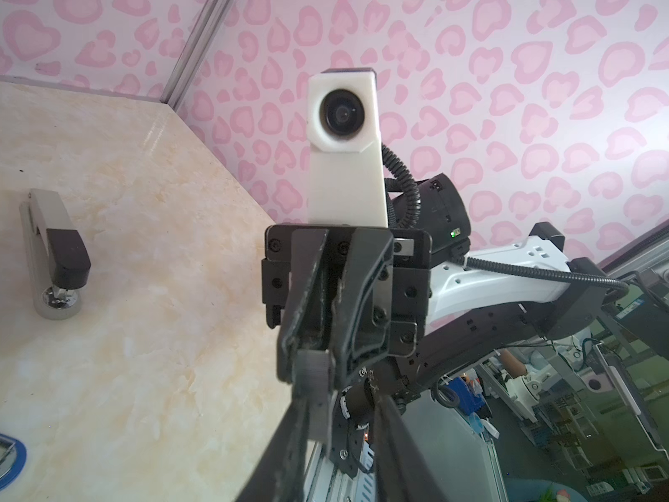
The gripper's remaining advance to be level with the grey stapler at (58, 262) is 18.6 cm.
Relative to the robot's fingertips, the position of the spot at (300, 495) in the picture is lower.
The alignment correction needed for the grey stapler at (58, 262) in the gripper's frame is 27.6 cm to the left and 4.8 cm down.
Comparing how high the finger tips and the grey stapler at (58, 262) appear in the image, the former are lower.
